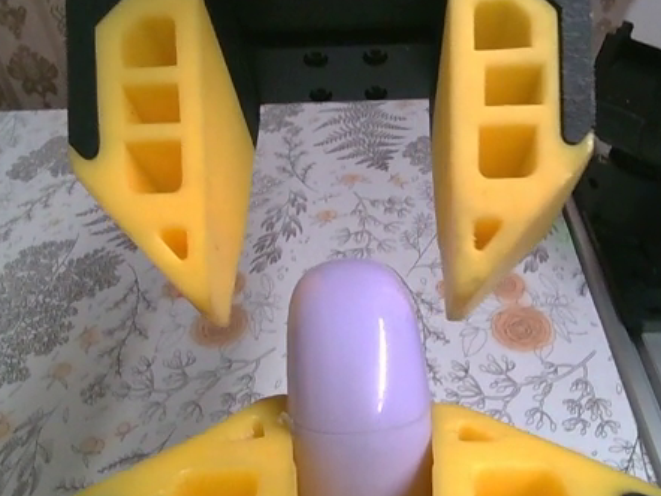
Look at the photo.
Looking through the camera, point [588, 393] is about 0.336 meters away.
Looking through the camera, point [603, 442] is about 0.311 meters away.
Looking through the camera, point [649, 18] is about 0.332 meters away.
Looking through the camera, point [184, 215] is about 0.105 meters away.
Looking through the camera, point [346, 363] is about 0.077 meters away.
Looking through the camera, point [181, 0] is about 0.108 meters away.
